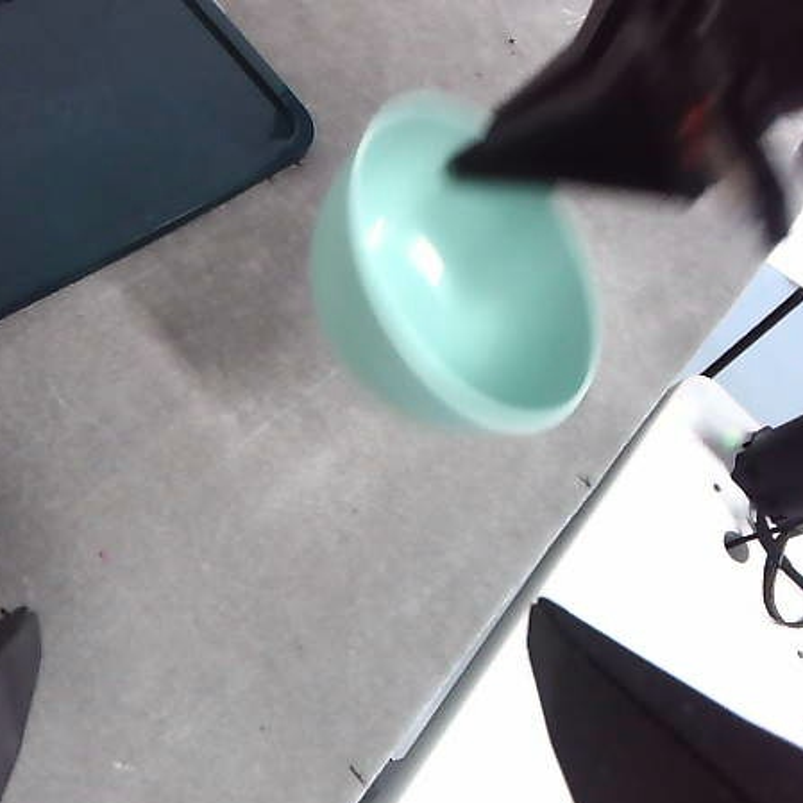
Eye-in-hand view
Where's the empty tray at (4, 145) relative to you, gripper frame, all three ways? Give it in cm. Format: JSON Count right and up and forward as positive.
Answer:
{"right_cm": -13.8, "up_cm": 6.2, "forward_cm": 31.4}
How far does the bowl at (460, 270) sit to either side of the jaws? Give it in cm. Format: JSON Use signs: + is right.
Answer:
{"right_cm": 7.7}
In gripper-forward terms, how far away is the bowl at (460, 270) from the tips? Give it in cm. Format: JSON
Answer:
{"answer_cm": 26.4}
